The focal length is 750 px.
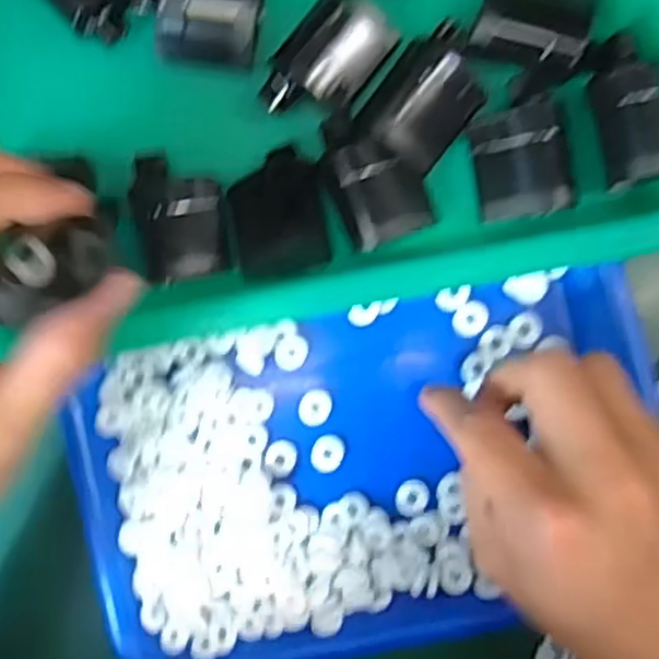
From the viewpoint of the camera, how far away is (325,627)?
33.4 cm

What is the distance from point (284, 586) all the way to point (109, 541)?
0.263ft

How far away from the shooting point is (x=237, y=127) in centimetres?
31.0

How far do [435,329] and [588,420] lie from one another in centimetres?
9.2

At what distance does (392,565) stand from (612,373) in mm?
126

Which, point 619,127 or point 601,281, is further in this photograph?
point 601,281

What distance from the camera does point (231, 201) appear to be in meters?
0.310

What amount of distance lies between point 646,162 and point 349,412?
157 millimetres

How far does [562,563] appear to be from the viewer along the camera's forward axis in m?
0.261

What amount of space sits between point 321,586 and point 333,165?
18.1cm

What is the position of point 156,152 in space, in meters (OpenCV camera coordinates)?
(-0.074, -0.075, 0.308)

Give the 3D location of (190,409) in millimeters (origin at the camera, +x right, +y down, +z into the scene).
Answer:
(-66, 37, 344)

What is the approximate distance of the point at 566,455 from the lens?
273 mm

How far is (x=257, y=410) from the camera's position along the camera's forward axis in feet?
1.142

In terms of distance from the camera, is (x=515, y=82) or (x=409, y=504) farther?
(x=409, y=504)

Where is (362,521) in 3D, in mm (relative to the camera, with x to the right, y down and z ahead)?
(12, 86, 347)

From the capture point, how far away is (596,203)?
30.7 cm

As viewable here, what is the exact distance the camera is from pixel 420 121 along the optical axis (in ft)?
0.998

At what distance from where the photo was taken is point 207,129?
1.017 feet

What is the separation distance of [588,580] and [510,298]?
0.129 meters

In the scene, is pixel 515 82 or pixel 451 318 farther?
pixel 451 318
